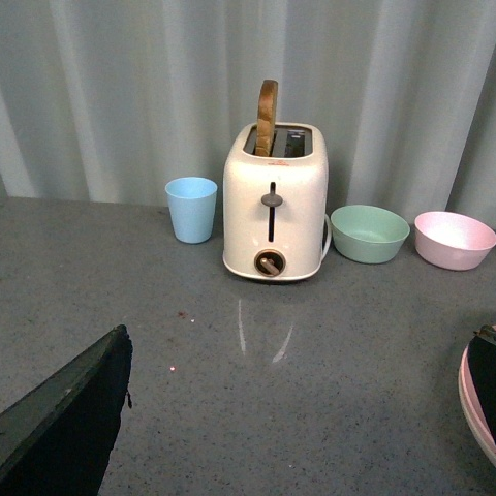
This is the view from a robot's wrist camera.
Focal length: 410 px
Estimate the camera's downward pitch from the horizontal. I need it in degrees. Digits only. 30
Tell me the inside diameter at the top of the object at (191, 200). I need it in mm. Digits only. 83
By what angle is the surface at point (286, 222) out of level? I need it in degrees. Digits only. 90
